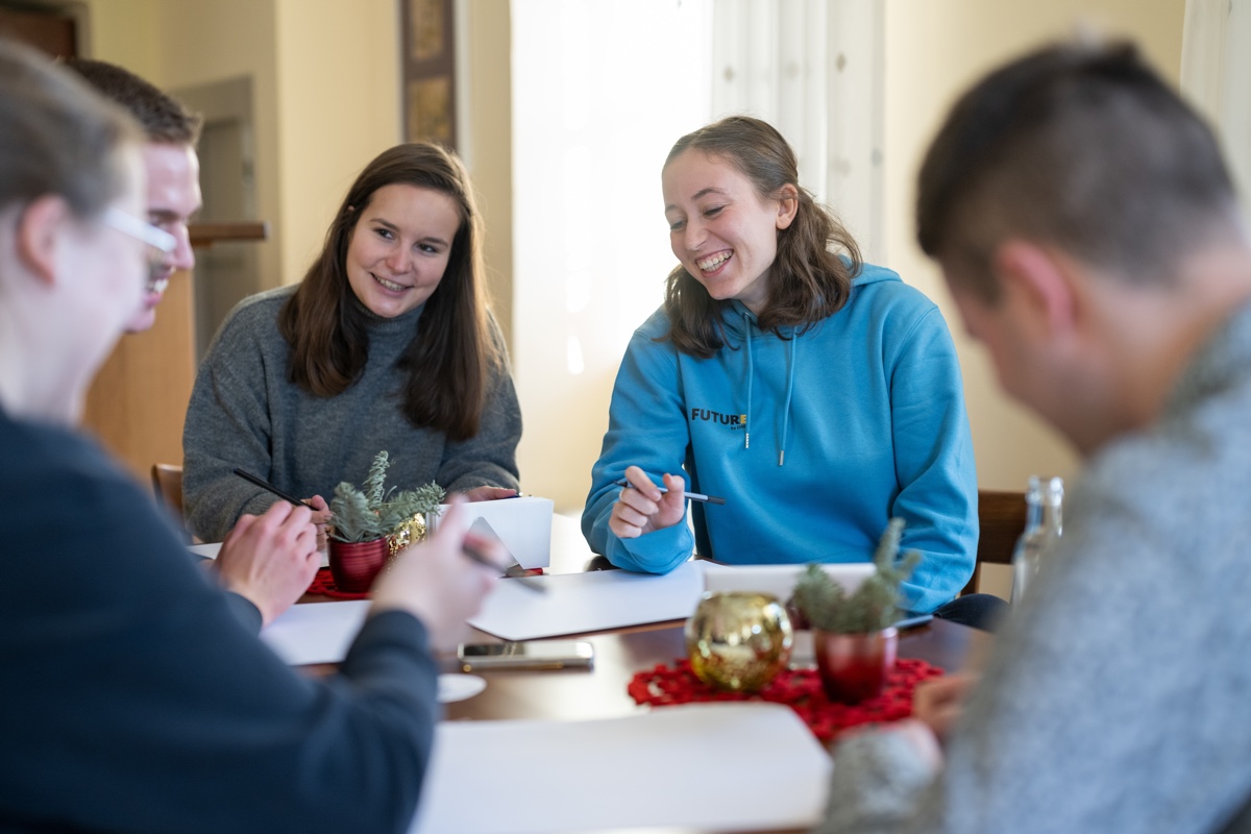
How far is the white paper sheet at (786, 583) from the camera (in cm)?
126.6
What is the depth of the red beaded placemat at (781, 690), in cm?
109.6
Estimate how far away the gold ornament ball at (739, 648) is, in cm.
108.4
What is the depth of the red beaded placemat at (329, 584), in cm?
158.6
